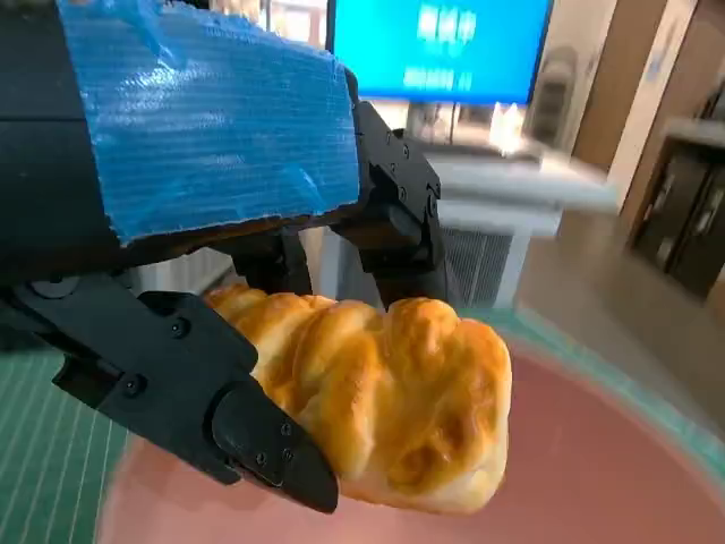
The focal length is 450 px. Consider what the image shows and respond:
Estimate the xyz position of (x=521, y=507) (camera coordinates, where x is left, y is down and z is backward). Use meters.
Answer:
(-0.074, 0.107, -0.203)

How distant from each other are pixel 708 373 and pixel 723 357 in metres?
0.197

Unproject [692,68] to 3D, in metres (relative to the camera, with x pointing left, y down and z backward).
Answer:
(-1.897, -1.181, -2.518)

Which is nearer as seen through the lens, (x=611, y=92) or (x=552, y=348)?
(x=552, y=348)

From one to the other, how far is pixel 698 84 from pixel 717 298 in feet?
4.062

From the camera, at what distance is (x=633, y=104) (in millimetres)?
2998

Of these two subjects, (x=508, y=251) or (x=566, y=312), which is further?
(x=566, y=312)

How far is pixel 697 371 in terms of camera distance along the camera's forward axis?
171.9 cm

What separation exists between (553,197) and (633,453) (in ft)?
2.770

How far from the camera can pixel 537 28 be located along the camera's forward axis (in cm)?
109.1

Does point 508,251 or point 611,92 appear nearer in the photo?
point 508,251

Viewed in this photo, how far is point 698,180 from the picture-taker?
2.337m

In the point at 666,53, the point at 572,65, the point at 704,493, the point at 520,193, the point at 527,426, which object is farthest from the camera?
the point at 572,65

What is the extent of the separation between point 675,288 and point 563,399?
281.5 cm

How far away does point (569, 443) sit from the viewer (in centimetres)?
19.8

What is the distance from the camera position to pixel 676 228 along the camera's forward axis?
2439mm

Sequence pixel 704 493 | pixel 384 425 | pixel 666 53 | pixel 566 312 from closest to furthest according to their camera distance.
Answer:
pixel 384 425, pixel 704 493, pixel 566 312, pixel 666 53

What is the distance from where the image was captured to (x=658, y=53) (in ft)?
9.207

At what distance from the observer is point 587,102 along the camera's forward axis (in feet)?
11.771

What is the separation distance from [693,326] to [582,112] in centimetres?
224.0

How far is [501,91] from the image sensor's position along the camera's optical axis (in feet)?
3.742

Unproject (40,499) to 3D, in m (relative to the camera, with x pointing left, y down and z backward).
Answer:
(0.161, 0.113, -0.221)

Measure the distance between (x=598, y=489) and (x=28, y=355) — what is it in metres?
0.372
